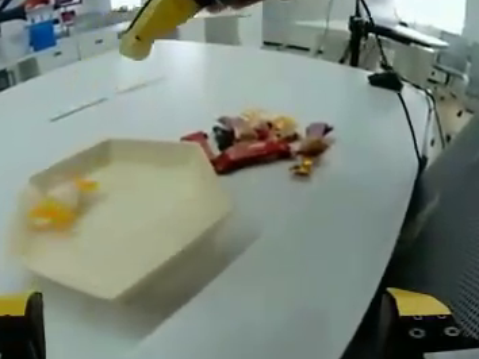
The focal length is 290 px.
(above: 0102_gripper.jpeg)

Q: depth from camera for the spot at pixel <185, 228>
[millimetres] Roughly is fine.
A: 243 millimetres
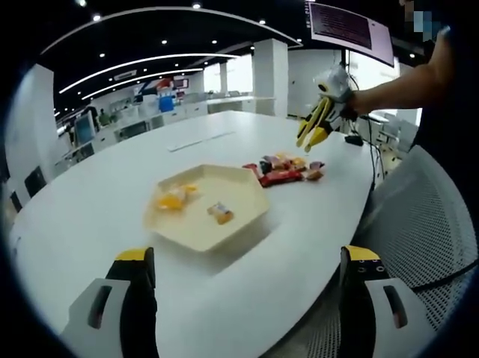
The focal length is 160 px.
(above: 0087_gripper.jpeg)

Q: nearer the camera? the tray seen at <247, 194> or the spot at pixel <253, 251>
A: the spot at pixel <253, 251>
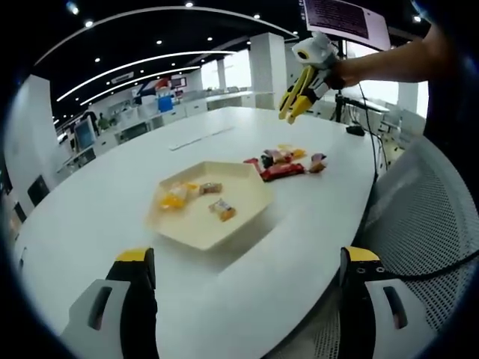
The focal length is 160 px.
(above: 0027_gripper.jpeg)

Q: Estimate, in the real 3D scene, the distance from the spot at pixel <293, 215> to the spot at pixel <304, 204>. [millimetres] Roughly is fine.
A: 33 millimetres
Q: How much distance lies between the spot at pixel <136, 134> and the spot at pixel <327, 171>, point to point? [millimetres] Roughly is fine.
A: 3290 millimetres
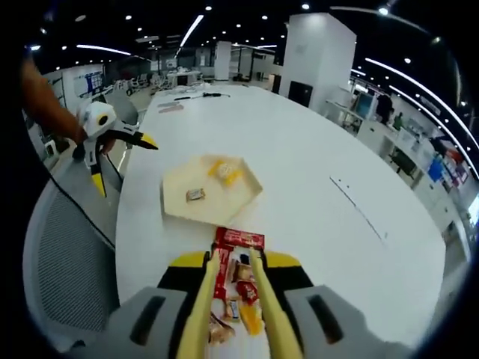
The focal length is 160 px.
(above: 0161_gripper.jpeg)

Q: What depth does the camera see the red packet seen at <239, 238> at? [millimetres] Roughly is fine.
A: 256 millimetres
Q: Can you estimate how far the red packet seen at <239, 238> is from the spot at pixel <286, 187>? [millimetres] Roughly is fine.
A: 191 millimetres
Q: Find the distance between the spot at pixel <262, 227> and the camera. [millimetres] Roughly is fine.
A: 291 millimetres
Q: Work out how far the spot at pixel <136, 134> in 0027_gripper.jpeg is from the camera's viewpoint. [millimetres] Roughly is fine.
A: 2466 millimetres
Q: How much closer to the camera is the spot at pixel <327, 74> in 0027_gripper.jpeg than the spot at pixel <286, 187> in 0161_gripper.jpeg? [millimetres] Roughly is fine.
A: 150 millimetres
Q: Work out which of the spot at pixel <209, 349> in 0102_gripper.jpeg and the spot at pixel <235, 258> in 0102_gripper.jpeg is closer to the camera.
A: the spot at pixel <209, 349> in 0102_gripper.jpeg
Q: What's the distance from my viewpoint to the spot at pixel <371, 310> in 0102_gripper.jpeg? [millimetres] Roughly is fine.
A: 182 millimetres
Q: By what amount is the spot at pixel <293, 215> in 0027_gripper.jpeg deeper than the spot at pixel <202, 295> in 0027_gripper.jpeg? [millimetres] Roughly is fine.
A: 95 millimetres
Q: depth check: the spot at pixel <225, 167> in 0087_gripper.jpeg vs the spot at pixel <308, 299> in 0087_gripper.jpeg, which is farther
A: the spot at pixel <225, 167> in 0087_gripper.jpeg
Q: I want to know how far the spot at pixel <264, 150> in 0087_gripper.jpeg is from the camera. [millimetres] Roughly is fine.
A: 486 millimetres
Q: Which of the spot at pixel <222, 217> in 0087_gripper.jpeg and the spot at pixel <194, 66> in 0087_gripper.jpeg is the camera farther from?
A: the spot at pixel <194, 66> in 0087_gripper.jpeg
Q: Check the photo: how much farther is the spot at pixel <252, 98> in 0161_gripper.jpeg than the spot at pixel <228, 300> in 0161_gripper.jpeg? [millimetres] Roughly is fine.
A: 909 millimetres
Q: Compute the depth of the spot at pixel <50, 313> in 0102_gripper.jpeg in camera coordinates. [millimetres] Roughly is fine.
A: 164 millimetres
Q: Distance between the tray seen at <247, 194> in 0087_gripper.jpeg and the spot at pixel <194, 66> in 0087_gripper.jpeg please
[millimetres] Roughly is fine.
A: 7536 millimetres
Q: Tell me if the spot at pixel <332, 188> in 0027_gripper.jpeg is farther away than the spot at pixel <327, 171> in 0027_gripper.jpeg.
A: no
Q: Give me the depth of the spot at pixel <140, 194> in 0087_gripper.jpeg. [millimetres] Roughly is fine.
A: 309 millimetres
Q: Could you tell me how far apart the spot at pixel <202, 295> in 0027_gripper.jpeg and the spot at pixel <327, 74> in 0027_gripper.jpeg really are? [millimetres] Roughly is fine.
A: 413 millimetres
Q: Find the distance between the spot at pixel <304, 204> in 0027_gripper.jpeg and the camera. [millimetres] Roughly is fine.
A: 254 millimetres
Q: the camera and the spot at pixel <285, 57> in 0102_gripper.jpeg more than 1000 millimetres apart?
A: no
